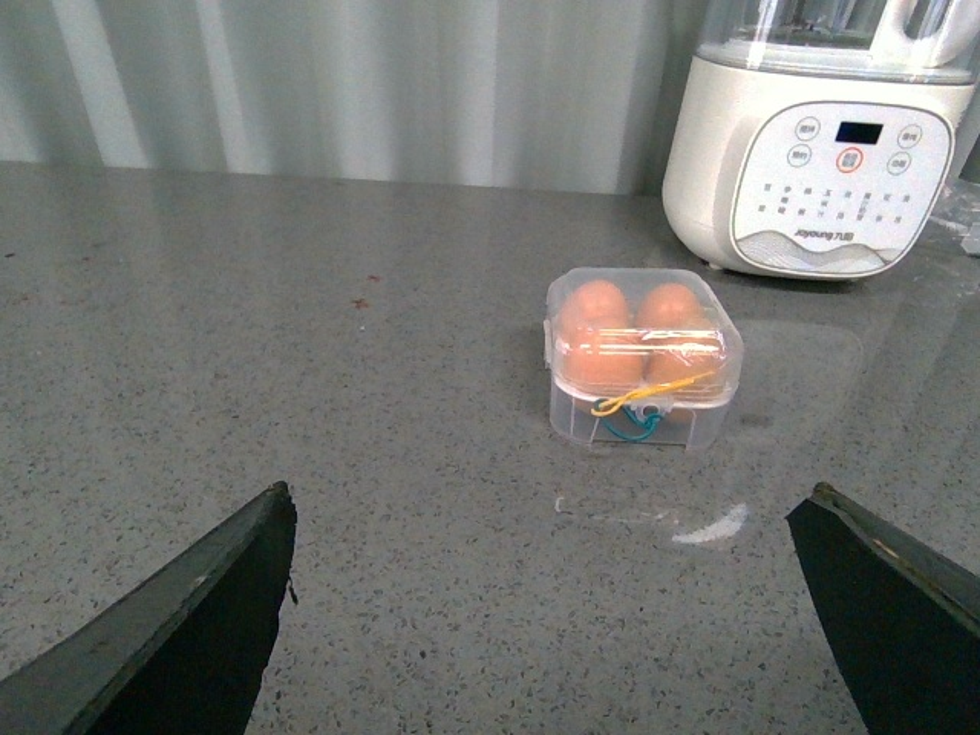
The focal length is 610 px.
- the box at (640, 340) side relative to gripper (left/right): Right.
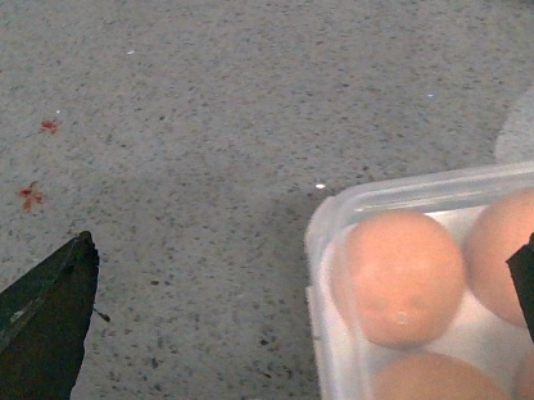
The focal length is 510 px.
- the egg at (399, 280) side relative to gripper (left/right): Right.
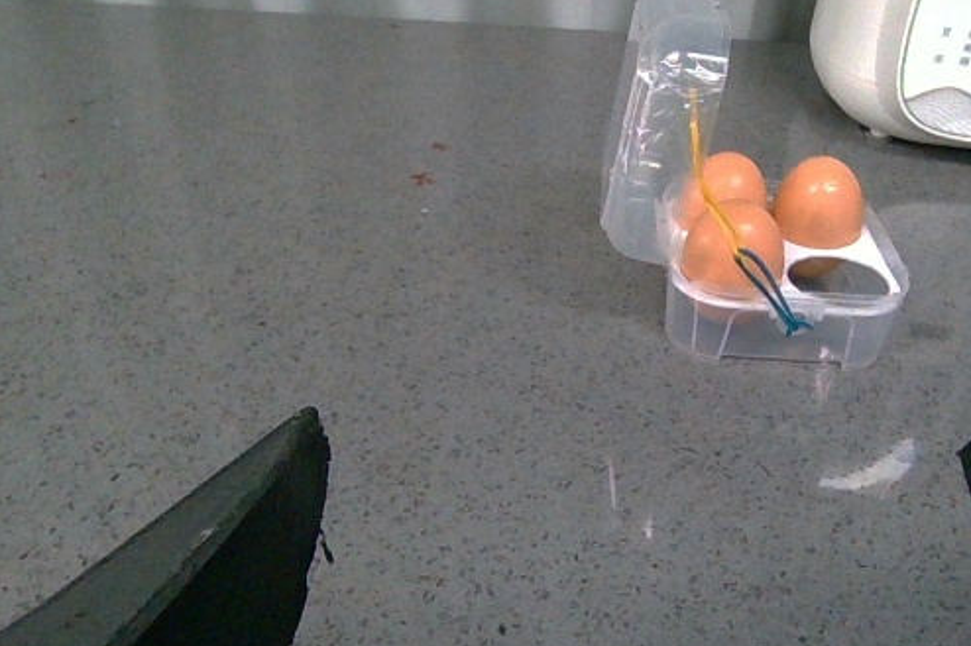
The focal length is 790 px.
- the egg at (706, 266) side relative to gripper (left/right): Right.
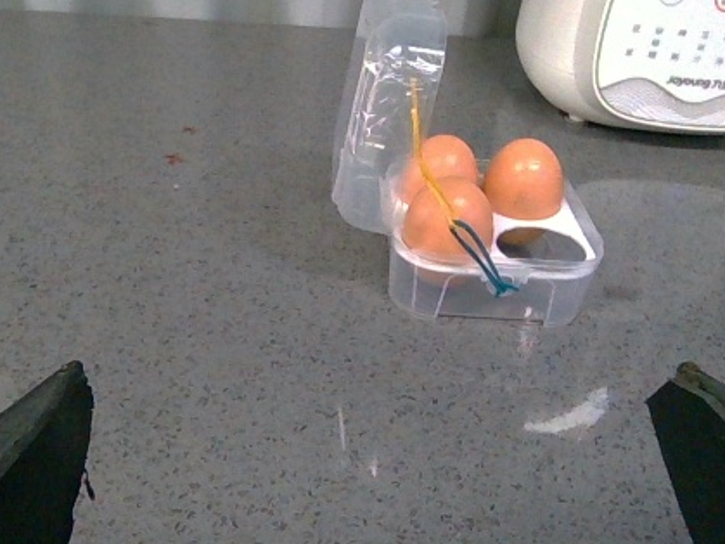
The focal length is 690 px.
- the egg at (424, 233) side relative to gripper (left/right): Right.
